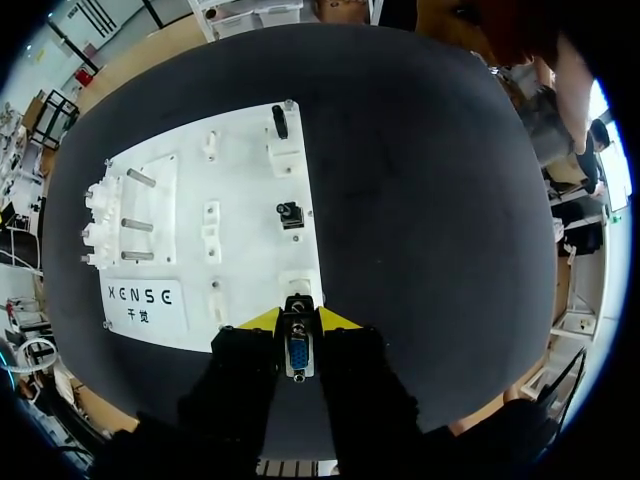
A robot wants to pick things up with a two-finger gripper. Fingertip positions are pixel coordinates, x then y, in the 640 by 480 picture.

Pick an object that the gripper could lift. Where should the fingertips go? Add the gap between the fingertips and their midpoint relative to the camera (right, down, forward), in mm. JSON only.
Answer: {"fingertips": [[258, 145], [309, 127]], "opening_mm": 47, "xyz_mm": [-21, -84, 168]}

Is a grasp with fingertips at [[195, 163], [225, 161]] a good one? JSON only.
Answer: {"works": false, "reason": "slips"}

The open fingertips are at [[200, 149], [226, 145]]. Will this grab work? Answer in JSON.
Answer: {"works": true}

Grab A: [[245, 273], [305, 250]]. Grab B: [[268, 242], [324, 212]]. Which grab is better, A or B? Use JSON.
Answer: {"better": "B", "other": "misses"}

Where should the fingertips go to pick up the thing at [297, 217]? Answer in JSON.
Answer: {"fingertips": [[270, 225], [315, 213]]}

